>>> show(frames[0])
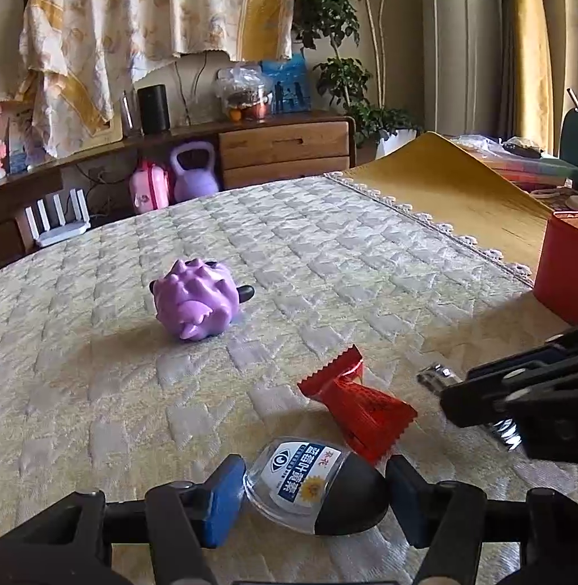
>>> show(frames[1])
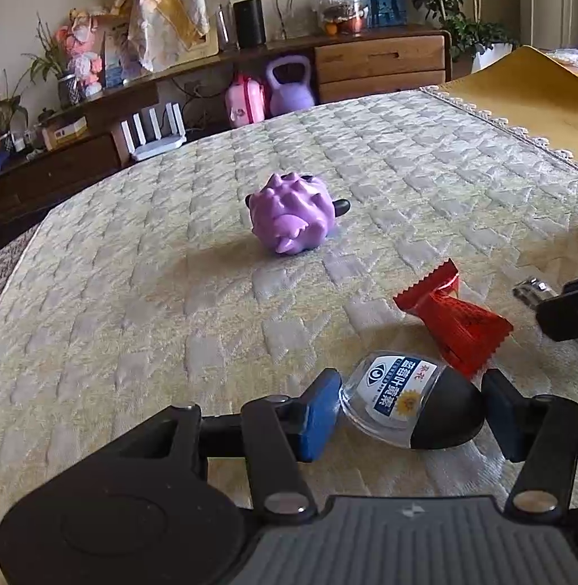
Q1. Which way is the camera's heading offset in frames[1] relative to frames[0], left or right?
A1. left

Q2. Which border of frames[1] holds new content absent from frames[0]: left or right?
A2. left

